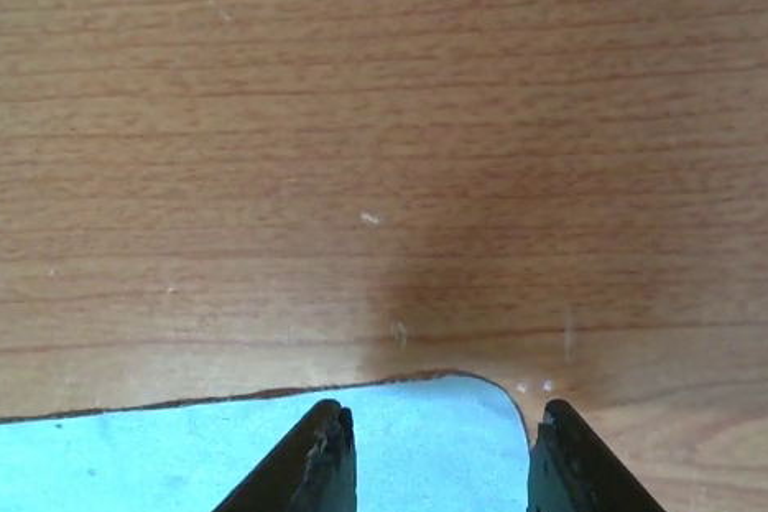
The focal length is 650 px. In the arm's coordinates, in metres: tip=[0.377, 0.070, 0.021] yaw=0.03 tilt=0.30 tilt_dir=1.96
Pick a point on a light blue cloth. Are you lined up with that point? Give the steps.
Light blue cloth: pixel (153, 504)
Where the gripper would land: (449, 387)
Offset right in the image: about -0.056 m
Offset up in the image: about -0.026 m
Image right, in the arm's axes = (cos(yaw), sin(yaw)) = (cos(0.03), sin(0.03)) = (1.000, 0.030)
Image up, in the arm's axes = (-sin(yaw), cos(yaw)) = (-0.030, 1.000)
Move = offset right * image right + offset up * image up = -0.056 * (1.000, 0.030) + (-0.026) * (-0.030, 1.000) = (-0.055, -0.028) m
New position = tip + move = (0.377, 0.070) + (-0.055, -0.028) = (0.322, 0.042) m
Distance to move = sqrt((-0.055)^2 + (-0.028)^2) = 0.062 m
Lined up (within 0.02 m)? 0.062 >= 0.02, so no
